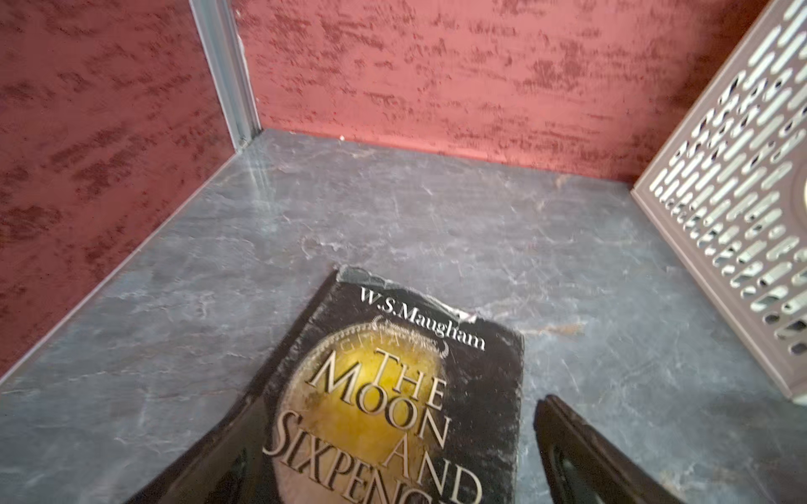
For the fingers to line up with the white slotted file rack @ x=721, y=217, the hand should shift 30.5 cm to the right.
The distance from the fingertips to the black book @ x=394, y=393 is 7.4 cm.
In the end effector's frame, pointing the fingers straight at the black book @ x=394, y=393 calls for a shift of 0.4 cm to the left and 5.5 cm down.
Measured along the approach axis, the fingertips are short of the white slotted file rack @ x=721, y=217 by 19.0 cm.
